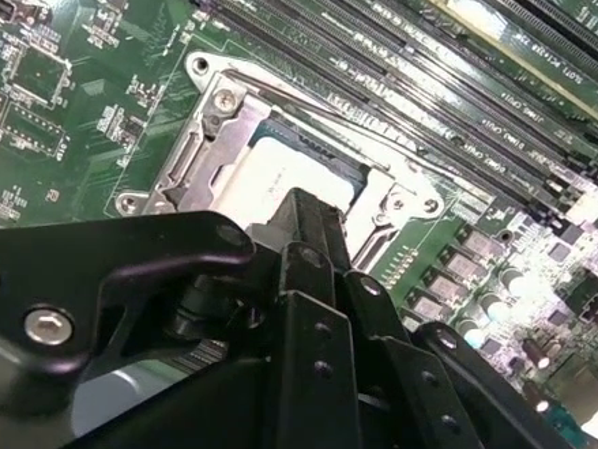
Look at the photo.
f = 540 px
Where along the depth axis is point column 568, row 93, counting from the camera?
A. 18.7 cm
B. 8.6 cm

A. 18.7 cm

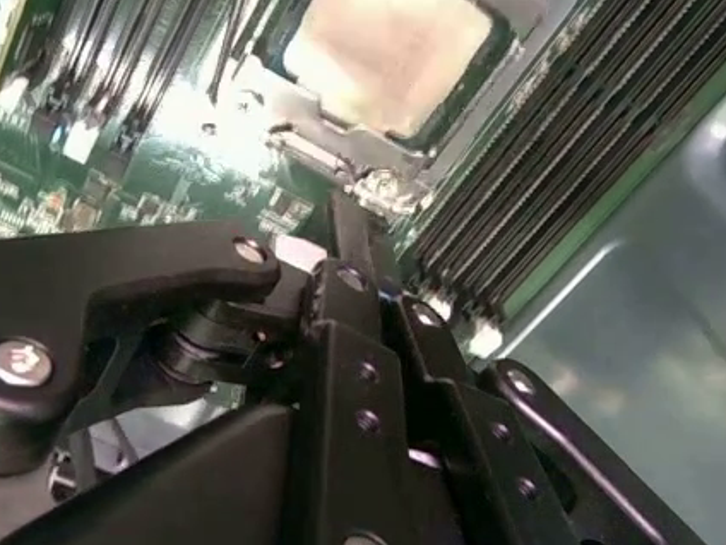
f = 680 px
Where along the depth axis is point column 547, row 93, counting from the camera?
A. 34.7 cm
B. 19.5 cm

B. 19.5 cm

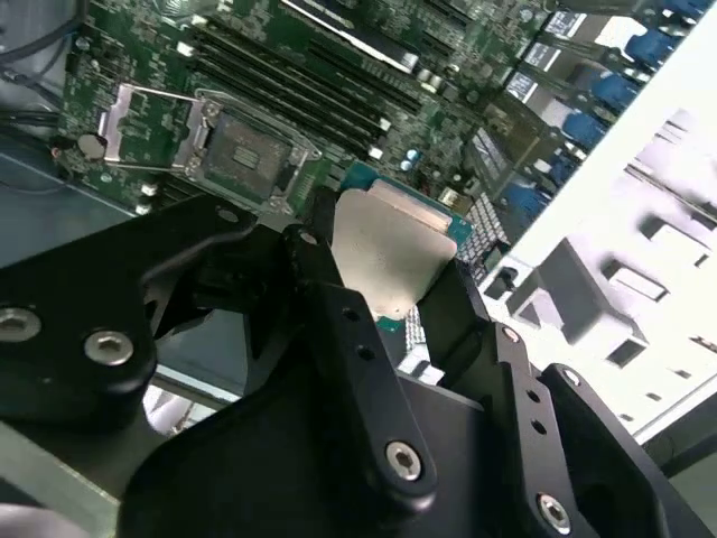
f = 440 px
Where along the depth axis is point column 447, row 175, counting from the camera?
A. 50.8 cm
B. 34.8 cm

B. 34.8 cm

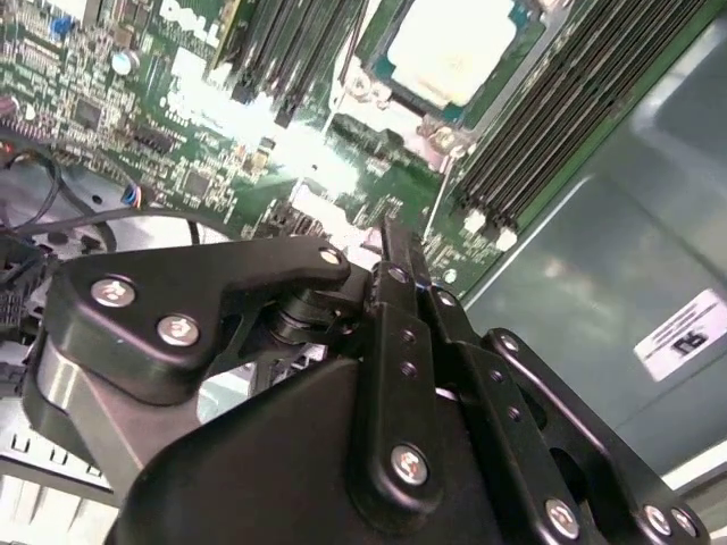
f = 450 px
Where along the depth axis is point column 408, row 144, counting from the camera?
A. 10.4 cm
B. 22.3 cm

B. 22.3 cm

